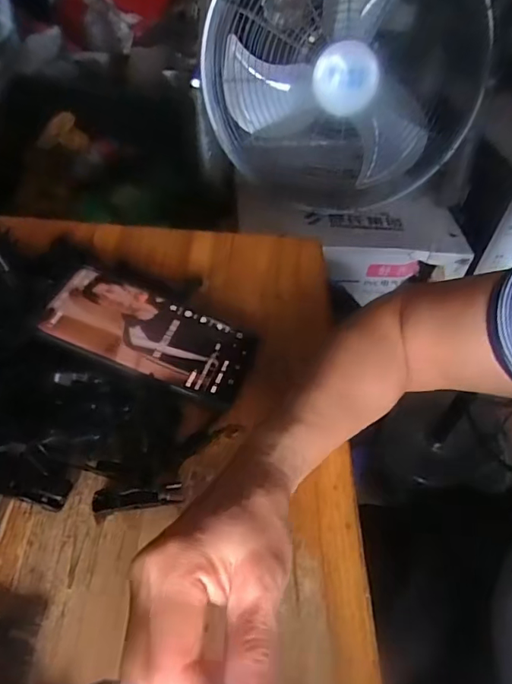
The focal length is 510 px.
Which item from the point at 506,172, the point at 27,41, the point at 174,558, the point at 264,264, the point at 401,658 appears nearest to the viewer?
the point at 174,558

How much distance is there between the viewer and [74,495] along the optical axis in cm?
32.7

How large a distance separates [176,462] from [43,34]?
8.013 feet

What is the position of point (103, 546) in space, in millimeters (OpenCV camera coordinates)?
(-91, 123, 305)

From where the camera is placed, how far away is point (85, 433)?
0.35 metres

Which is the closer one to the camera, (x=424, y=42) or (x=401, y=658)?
(x=401, y=658)

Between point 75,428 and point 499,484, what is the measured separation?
1.07m

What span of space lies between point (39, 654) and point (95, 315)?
0.23m

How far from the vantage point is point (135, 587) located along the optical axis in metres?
0.21

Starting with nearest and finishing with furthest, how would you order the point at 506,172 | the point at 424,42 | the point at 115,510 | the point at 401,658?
the point at 115,510 < the point at 401,658 < the point at 424,42 < the point at 506,172

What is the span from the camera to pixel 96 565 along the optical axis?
0.976 ft

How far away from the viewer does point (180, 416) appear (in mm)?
366

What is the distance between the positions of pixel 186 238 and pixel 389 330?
0.809 feet

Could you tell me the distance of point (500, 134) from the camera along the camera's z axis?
85.0 centimetres

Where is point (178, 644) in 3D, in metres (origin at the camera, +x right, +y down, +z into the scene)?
(-0.028, 0.111, 0.185)

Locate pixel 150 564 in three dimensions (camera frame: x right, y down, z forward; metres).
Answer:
(-0.043, 0.089, 0.205)

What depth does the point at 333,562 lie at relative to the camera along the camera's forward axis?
31.2cm

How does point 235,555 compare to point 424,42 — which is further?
point 424,42

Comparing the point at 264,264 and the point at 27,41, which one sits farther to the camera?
the point at 27,41

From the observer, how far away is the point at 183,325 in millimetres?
408

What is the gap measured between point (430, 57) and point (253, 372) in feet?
2.43

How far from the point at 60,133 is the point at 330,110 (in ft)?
2.60

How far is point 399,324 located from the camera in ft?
1.15
